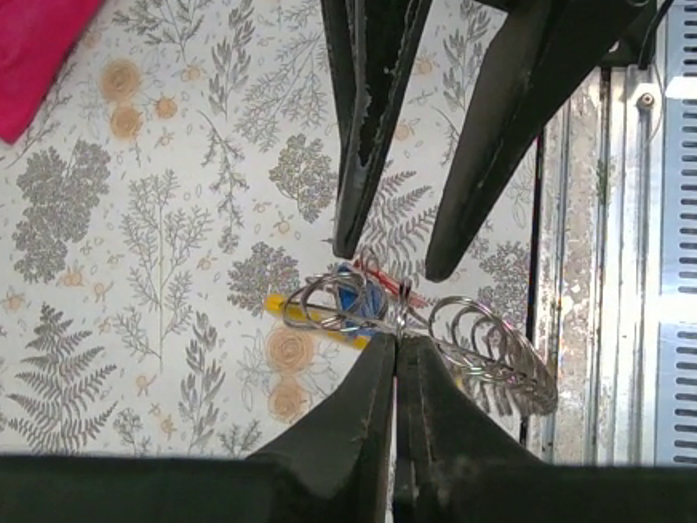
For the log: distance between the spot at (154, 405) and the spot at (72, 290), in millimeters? approx 124 millimeters
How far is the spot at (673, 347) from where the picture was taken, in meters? 0.423 meters, roughly.
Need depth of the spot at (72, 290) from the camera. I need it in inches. I'd estimate 21.5 inches.
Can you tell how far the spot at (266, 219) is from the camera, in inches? 20.3 inches, roughly.
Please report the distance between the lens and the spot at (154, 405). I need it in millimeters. Roughly 511 millimeters from the viewpoint.
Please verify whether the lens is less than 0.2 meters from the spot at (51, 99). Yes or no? no
